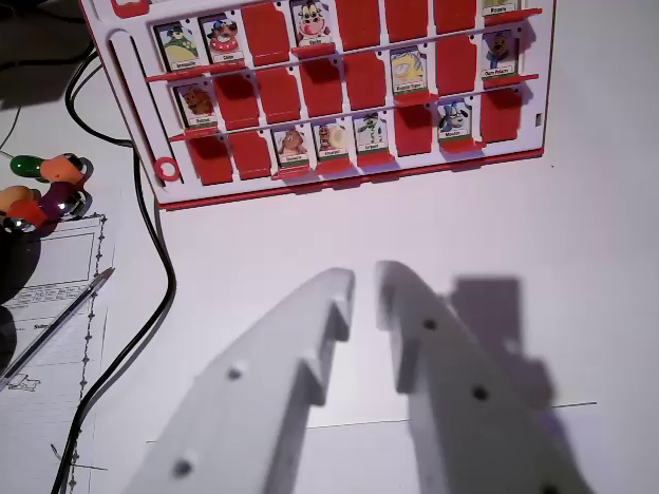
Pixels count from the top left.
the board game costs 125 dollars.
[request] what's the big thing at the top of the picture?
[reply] it's a red and white game board with little picture cards in it.
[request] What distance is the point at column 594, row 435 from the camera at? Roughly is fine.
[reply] ~0.23 m
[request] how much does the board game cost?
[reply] it costs 125 dollars.
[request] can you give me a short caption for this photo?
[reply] a pale gripper reaches over a white table with a red and white picture-card game on it.
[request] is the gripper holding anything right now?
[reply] no, the gripper isn't holding anything.
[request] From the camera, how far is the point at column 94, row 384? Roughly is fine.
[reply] ~0.27 m
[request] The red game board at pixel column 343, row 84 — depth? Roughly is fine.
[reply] ~0.26 m
